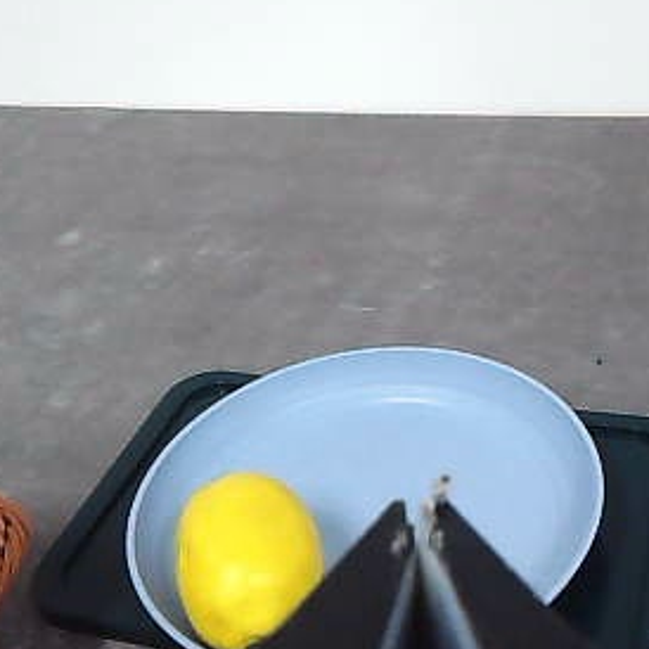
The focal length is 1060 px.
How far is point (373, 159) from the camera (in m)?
0.77
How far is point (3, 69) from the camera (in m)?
0.91
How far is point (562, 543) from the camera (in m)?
0.43
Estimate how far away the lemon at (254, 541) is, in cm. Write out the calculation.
True size ≈ 5.9 cm
Edge pixels: (187, 609), (299, 497)
Size in pixels = √((299 − 187)² + (609 − 497)²) = 158 px
Depth = focal length × true size / size in pixels = 1060 × 5.9 / 158 = 39.6 cm
